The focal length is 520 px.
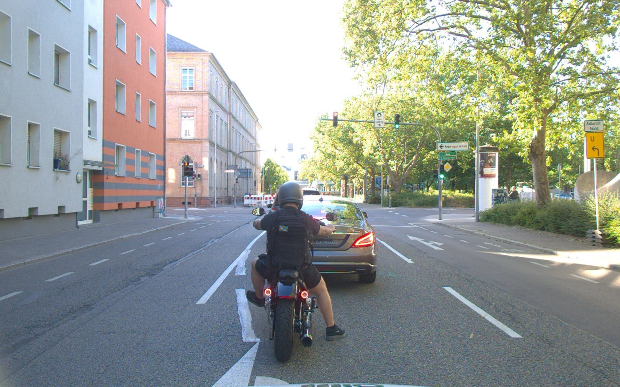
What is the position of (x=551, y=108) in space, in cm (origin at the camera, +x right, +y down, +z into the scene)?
(968, -318, 2132)

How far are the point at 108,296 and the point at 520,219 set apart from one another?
59.7ft

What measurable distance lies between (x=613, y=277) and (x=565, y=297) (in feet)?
9.82

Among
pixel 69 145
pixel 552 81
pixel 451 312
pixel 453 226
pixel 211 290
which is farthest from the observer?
pixel 453 226

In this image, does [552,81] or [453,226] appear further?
[453,226]

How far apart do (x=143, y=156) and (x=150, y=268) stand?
57.1ft

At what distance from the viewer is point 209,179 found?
48.5 m

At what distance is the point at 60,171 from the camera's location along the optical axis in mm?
17867

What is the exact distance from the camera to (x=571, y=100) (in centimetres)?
2101

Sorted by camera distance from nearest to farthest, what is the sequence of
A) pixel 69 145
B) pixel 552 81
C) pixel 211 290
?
pixel 211 290, pixel 69 145, pixel 552 81

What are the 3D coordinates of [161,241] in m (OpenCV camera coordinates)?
(-4.92, 1.55, 16.71)

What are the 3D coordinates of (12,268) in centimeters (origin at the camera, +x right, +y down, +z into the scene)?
(-634, 157, 1091)

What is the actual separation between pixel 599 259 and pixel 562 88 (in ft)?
42.7

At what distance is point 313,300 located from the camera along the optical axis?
4663 millimetres

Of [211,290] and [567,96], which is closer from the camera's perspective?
[211,290]

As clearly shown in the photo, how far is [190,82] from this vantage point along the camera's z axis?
54.6 meters

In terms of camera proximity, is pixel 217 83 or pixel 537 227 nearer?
pixel 537 227

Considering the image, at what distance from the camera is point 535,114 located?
18.9 metres

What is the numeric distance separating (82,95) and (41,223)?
5.22m

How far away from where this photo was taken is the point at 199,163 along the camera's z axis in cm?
4813

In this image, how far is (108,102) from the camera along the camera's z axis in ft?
72.9

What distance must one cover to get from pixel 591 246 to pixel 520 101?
250 inches

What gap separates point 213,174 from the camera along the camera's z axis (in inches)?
2006
